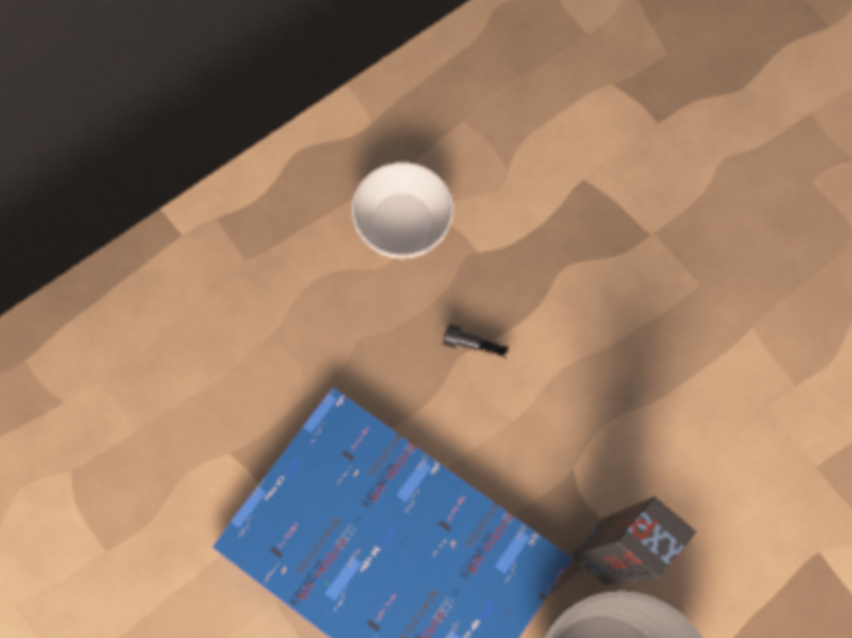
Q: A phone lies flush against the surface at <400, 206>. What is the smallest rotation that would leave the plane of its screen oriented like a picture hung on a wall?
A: 90°.
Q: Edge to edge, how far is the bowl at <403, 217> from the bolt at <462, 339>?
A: 5.8 cm.
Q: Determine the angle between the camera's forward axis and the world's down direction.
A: 18°.
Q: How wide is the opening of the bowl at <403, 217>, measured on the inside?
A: 7.7 cm.
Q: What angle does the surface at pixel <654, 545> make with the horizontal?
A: 0°.
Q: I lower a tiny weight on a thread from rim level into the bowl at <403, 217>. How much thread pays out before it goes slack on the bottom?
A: 2.2 cm.
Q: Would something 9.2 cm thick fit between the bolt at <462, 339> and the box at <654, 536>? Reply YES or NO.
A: YES.
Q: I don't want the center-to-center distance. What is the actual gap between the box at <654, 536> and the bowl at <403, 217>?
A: 24.4 cm.
